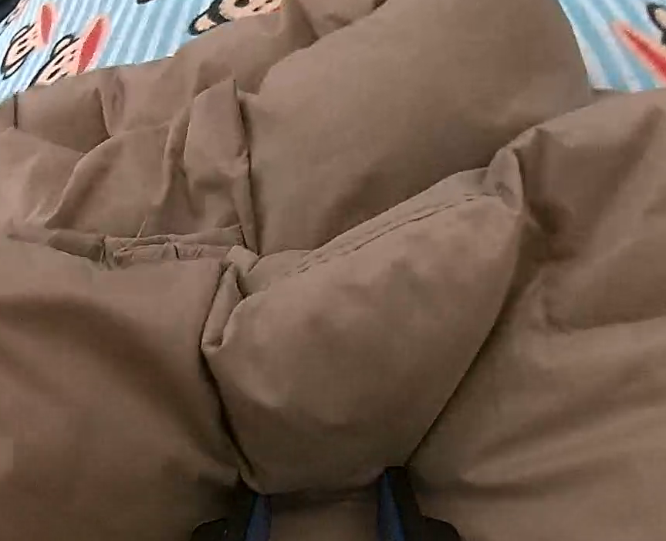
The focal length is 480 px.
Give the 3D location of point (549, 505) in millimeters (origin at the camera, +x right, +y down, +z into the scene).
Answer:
(46, 47, 82)

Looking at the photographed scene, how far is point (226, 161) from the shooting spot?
0.126m

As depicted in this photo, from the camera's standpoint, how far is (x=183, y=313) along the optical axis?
0.101 m

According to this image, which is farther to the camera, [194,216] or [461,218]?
[194,216]

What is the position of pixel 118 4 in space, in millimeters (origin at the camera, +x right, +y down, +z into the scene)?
(-149, -202, 281)

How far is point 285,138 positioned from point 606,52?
146 millimetres

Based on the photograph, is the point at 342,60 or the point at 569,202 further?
the point at 342,60

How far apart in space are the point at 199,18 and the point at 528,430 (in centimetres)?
26.3

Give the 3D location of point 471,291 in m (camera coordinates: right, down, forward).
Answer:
(0.028, 0.004, 0.094)

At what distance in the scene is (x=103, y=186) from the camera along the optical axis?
0.127 m

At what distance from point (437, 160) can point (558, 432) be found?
2.68 inches

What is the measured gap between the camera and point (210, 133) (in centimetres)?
12.8

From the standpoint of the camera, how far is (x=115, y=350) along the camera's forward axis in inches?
3.60

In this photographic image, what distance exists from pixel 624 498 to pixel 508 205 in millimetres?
66

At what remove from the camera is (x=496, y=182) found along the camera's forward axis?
0.333 feet

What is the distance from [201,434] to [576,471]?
3.26 inches

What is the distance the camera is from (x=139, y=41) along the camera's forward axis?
0.250 meters

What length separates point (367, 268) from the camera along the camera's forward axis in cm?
9.6

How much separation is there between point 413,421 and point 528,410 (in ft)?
0.085

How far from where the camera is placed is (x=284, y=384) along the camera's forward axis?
0.303 ft
